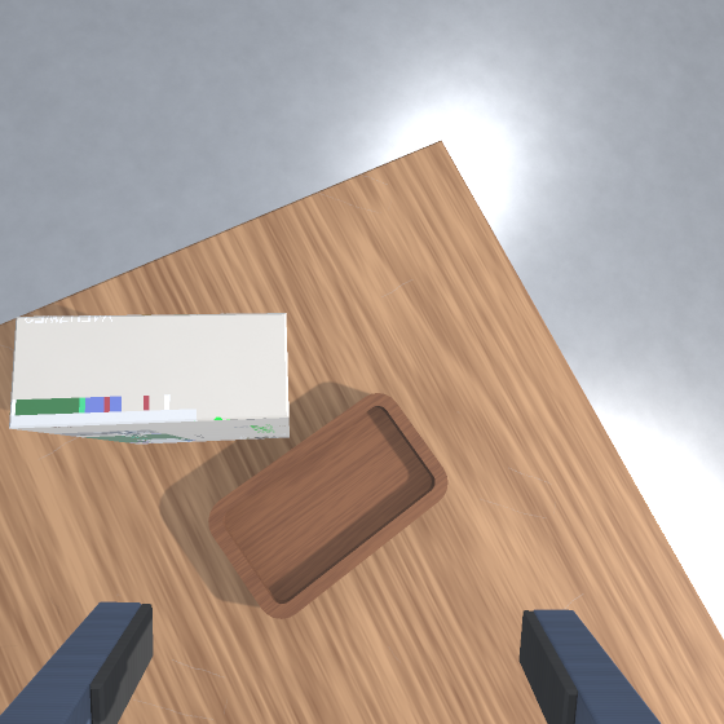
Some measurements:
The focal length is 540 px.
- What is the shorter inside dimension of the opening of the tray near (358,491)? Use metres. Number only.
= 0.065
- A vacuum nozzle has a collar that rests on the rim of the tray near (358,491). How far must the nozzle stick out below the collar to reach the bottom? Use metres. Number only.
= 0.009
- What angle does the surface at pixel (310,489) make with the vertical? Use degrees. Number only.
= 90
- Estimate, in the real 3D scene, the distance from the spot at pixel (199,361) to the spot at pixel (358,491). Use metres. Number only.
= 0.183
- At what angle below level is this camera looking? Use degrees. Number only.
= 77
